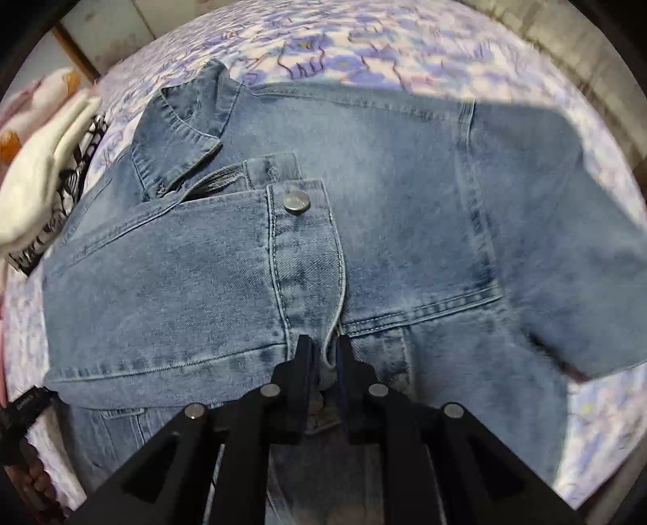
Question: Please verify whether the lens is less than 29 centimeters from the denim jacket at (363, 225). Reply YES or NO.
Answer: YES

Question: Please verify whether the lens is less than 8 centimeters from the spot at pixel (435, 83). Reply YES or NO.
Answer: NO

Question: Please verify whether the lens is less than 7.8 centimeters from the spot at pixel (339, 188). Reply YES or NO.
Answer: NO

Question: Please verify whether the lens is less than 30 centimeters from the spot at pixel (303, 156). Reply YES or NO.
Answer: YES

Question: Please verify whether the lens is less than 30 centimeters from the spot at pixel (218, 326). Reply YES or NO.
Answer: YES

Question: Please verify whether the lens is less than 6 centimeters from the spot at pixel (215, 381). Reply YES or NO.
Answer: NO

